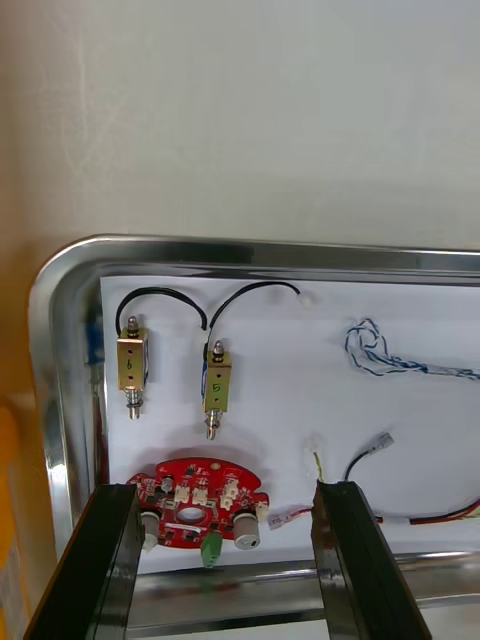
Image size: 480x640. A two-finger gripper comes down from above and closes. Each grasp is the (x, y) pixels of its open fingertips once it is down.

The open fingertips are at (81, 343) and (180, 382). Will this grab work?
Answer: No

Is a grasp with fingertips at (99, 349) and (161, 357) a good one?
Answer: Yes

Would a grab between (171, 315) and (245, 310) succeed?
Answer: No

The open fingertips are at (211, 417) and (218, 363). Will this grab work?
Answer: No

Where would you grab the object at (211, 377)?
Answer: [[183, 392], [245, 389]]

